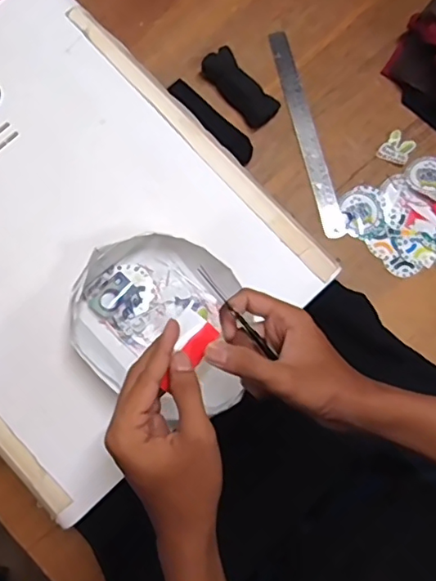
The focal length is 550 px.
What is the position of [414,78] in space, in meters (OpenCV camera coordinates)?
(0.271, -0.295, 0.798)

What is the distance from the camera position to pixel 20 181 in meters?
0.59

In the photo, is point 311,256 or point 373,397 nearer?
point 373,397

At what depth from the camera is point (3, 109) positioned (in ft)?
1.98

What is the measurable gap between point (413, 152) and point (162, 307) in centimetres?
46.8

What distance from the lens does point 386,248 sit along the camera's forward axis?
2.570 feet

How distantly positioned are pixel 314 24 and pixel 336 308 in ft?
1.47

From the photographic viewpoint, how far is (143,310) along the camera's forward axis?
566mm

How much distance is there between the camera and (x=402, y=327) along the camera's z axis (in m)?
0.77

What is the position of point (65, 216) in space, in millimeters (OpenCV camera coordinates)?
(-166, -79, 580)

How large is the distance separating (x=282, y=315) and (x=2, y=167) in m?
0.36

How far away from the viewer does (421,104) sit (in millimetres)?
821

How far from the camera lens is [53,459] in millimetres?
540

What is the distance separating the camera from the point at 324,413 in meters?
0.42

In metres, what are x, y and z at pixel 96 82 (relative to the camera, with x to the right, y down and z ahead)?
(-0.139, -0.236, 0.617)

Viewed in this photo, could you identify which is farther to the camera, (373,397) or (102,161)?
(102,161)

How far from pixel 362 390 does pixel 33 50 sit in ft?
1.68

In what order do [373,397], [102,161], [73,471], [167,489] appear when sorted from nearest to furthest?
1. [167,489]
2. [373,397]
3. [73,471]
4. [102,161]

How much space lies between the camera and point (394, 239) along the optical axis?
783 millimetres

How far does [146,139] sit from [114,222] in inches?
4.12

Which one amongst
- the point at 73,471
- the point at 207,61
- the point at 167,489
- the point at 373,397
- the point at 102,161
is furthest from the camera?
the point at 207,61

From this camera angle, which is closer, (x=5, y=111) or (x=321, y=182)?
(x=5, y=111)

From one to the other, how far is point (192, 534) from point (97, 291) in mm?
278
